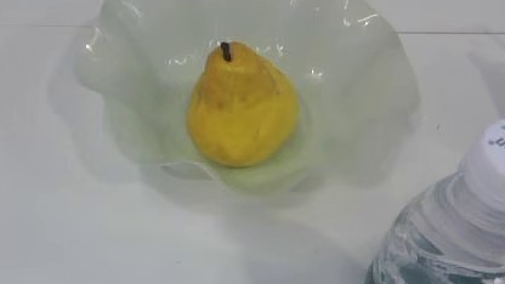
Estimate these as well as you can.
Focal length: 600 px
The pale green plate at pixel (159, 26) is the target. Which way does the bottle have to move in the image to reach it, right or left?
left
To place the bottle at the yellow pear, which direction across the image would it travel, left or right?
left
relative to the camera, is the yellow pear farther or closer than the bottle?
farther
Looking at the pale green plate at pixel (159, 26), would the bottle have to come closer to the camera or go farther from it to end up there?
farther
